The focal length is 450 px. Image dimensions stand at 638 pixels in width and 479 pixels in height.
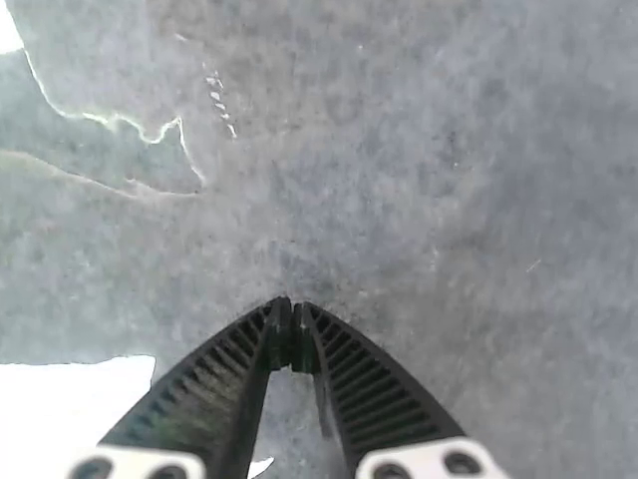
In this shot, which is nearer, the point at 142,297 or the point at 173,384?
the point at 173,384

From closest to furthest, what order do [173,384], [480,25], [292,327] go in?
1. [173,384]
2. [292,327]
3. [480,25]

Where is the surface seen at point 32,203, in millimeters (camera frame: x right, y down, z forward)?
(-91, -11, 139)

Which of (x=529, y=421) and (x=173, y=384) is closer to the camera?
(x=173, y=384)

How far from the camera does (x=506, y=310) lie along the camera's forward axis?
13.9 centimetres

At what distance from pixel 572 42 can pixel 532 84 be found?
0.021 metres

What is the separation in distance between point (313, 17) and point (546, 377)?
13.5cm

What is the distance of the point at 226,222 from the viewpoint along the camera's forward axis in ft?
0.458

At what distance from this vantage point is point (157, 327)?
13.6 cm

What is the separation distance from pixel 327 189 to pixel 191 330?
0.197 feet

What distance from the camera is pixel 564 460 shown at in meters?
0.134

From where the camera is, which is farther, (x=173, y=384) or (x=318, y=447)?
(x=318, y=447)

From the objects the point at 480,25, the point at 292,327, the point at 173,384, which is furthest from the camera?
the point at 480,25

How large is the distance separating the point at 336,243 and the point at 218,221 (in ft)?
0.122

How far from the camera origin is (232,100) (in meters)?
0.144

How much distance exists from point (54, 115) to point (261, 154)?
0.217 feet

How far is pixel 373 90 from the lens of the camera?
14.6 centimetres

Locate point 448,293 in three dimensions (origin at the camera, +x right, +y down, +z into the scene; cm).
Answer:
(3.7, 1.7, 13.9)

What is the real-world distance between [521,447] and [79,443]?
0.428 ft

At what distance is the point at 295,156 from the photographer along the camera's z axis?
0.143m

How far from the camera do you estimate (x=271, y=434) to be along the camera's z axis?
5.25 inches

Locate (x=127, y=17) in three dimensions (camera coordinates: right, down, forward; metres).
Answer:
(-0.065, -0.072, 0.146)

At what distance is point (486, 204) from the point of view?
142 mm
